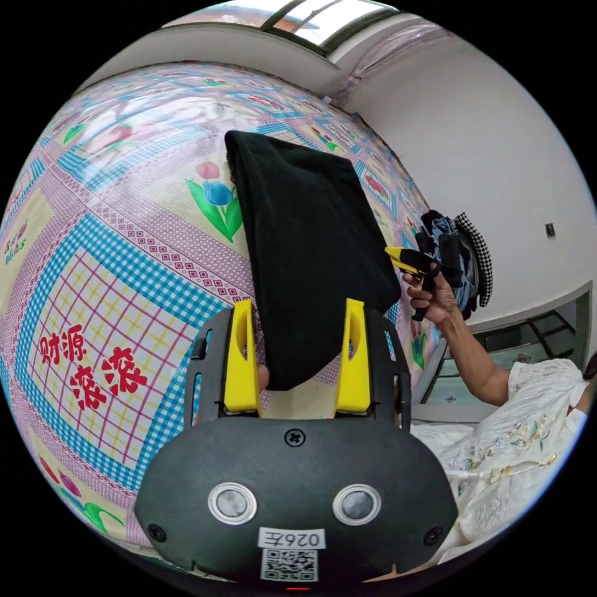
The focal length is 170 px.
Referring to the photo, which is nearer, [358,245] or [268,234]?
[268,234]

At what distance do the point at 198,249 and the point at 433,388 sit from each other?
9.524 ft

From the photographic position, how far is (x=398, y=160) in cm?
101.8

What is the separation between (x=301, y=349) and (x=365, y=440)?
141 mm

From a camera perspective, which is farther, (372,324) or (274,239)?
(274,239)

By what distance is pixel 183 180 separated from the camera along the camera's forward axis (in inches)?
6.27

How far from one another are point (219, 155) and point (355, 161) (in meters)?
0.527

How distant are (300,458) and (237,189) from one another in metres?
0.246

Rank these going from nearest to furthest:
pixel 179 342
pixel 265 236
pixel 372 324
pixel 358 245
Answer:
pixel 372 324 → pixel 179 342 → pixel 265 236 → pixel 358 245

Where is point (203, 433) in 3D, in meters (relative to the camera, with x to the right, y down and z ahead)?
(-0.033, 0.044, 0.044)

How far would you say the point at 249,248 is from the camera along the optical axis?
0.173 m

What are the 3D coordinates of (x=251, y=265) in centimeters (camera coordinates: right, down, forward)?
(-5.1, -4.0, 17.3)

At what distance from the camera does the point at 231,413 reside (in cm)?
6.1

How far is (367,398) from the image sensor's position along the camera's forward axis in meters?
0.064

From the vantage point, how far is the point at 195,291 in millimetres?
147

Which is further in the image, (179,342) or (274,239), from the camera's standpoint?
(274,239)

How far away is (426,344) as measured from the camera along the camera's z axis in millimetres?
428

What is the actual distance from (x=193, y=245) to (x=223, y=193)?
0.089 m

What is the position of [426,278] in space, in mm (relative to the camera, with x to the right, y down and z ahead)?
(243, -48, 286)

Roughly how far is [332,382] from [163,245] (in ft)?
0.814

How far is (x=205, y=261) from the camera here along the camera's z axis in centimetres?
15.8

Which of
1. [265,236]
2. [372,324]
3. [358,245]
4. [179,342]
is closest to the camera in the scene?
[372,324]

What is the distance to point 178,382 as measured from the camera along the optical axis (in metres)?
0.120
